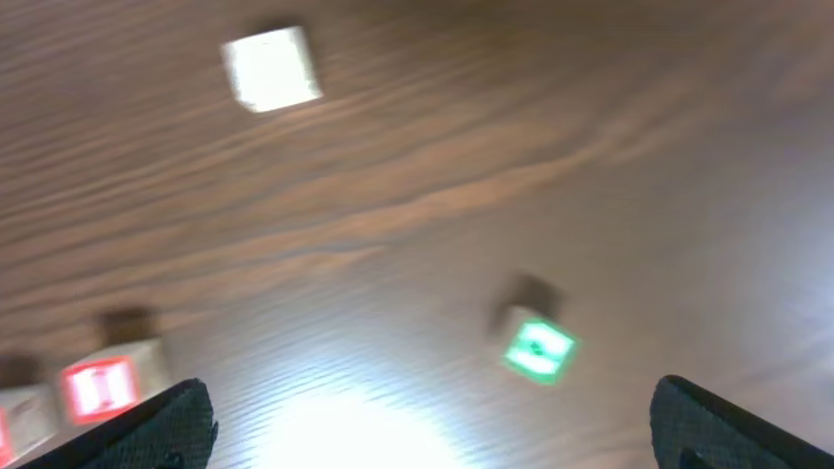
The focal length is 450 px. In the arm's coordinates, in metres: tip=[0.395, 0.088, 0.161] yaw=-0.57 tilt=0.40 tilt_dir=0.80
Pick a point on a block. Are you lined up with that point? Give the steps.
Block: at (118, 376)
Where the gripper would land: (402, 297)
Gap right in the picture: about -0.144 m
Gap up in the picture: about -0.034 m
Picture right, in the arm's axes = (cos(yaw), sin(yaw)) = (cos(-0.57), sin(-0.57)) = (0.842, -0.540)
Picture up, in the arm's axes = (-sin(yaw), cos(yaw)) = (0.540, 0.842)
Move = gap right * picture right + gap up * picture up = -0.144 * (0.842, -0.540) + (-0.034) * (0.540, 0.842) = (-0.140, 0.049) m
Goal = tip + move = (0.395, 0.088) + (-0.140, 0.049) = (0.255, 0.137) m
Distance to move = sqrt((-0.140)^2 + 0.049^2) = 0.148 m
Lined up (within 0.02 m)? 0.148 >= 0.02, so no
